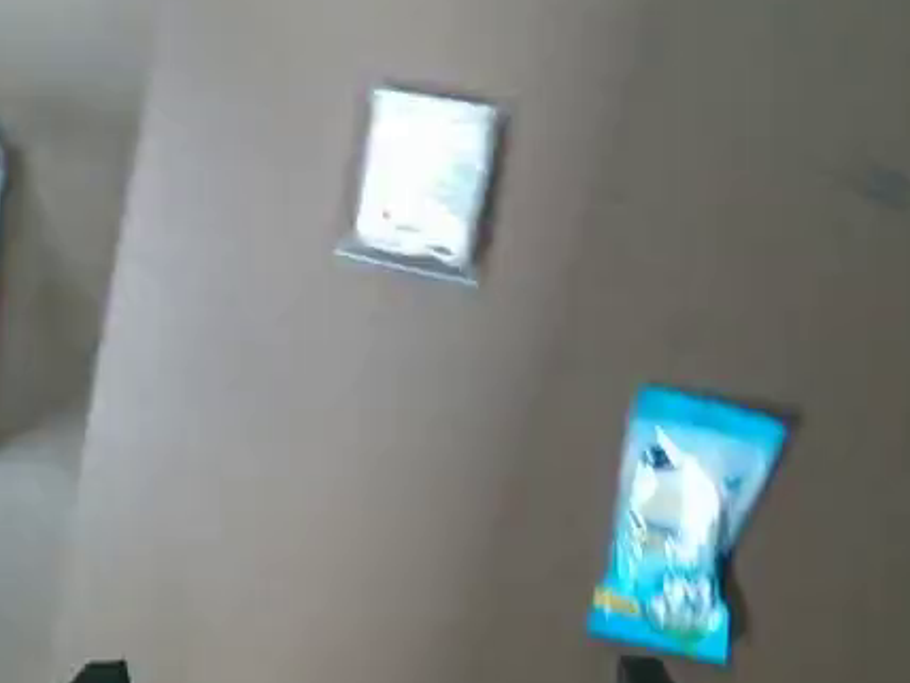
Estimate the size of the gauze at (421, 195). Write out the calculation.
Actual size ≈ 11.3 cm
Endpoints: (406, 271), (442, 94)
Apparent size = √((442 - 406)² + (271 - 94)²) = 181 px
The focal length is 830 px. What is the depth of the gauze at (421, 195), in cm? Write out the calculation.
Distance = focal length × actual size / apparent size = 830 × 11.3 / 181 = 51.8 cm
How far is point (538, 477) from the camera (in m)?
0.56
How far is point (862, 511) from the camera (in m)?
0.54
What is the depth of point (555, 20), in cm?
50.4
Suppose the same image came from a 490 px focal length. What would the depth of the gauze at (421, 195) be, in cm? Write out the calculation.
Distance = focal length × actual size / apparent size = 490 × 11.3 / 181 = 30.6 cm
